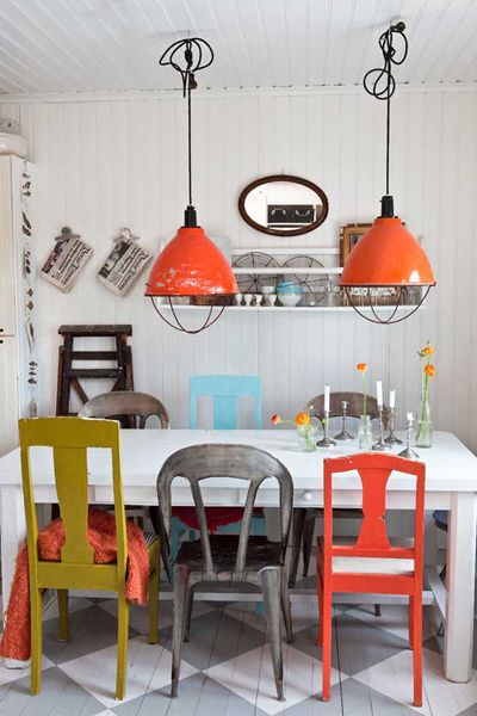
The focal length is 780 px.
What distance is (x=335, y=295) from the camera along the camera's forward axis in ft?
14.2

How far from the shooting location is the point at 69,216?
4.53 meters

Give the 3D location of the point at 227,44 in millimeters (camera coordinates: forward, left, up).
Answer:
(3596, 52, 1446)

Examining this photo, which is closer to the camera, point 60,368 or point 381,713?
point 381,713

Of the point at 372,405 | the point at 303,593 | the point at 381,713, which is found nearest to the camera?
the point at 381,713

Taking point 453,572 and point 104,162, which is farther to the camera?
point 104,162

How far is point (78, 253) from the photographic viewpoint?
14.8ft

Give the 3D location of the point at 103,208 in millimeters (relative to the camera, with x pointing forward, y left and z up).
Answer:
(4504, 783, 866)

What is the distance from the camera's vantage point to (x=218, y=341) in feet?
14.8

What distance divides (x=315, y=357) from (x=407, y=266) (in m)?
1.57

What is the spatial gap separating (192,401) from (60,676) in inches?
62.0

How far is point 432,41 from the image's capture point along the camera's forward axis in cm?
357

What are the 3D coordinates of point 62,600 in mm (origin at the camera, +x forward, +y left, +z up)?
(3293, 744, -1027)

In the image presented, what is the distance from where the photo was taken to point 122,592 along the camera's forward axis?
9.37 ft

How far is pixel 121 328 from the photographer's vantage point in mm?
4488

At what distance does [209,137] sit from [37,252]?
120 cm

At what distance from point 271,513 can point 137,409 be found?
3.47 feet

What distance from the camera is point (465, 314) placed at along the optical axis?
439 centimetres

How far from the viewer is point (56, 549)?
290 centimetres

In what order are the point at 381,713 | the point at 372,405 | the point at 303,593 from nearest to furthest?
the point at 381,713, the point at 303,593, the point at 372,405

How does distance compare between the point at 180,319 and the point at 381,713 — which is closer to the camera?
the point at 381,713

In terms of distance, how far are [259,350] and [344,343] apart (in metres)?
0.49

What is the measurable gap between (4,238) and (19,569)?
6.66 ft
